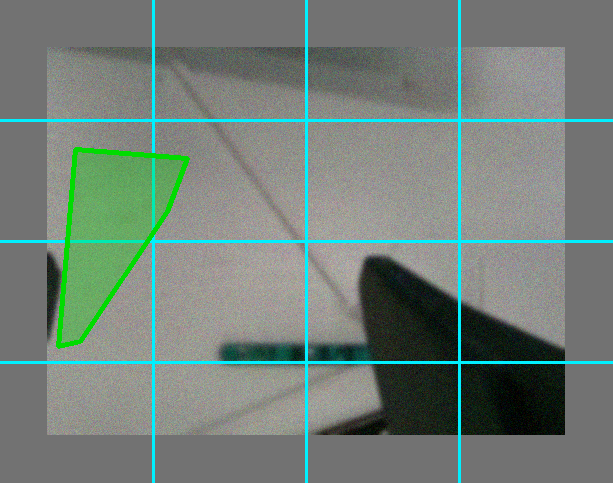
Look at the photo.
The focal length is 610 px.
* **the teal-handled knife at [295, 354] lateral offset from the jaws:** 0.044 m to the right
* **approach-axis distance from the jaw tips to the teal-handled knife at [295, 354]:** 0.086 m
